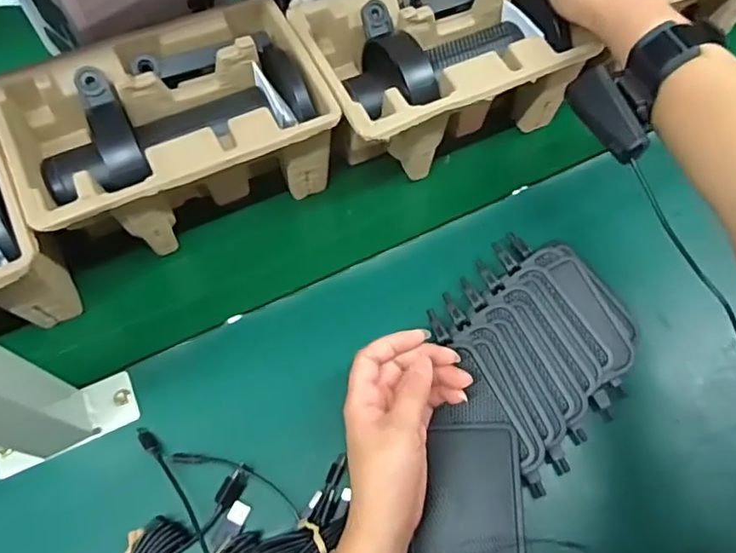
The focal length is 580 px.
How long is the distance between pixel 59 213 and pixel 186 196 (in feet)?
0.437

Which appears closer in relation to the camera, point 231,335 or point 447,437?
point 447,437

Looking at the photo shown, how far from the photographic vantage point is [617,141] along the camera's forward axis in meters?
0.412

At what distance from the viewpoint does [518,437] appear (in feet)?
1.314

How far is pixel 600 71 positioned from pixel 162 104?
0.333m

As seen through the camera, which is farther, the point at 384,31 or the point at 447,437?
the point at 384,31

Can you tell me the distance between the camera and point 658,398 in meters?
0.460

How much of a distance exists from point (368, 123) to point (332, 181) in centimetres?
11.9

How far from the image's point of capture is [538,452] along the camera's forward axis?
15.72 inches

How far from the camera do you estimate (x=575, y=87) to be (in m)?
0.423

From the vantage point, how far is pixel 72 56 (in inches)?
17.53

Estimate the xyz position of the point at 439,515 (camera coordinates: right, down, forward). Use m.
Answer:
(0.050, 0.166, 0.399)

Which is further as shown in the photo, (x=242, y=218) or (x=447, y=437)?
(x=242, y=218)

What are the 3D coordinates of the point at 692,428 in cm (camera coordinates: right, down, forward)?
(25.6, 11.9, 44.4)

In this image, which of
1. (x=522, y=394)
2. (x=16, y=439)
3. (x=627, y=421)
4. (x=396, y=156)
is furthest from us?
(x=396, y=156)

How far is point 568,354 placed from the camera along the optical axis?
1.397 ft

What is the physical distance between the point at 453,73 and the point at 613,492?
352 millimetres

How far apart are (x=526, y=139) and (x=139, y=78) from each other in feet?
1.169

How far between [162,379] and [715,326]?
17.21 inches

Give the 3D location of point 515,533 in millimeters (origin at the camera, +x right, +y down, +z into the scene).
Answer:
(99, 172, 382)

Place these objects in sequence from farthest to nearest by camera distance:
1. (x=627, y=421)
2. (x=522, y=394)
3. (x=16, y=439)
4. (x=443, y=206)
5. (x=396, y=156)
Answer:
(x=443, y=206) → (x=396, y=156) → (x=627, y=421) → (x=522, y=394) → (x=16, y=439)

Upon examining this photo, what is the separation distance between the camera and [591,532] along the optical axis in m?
0.431

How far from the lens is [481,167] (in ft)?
1.930
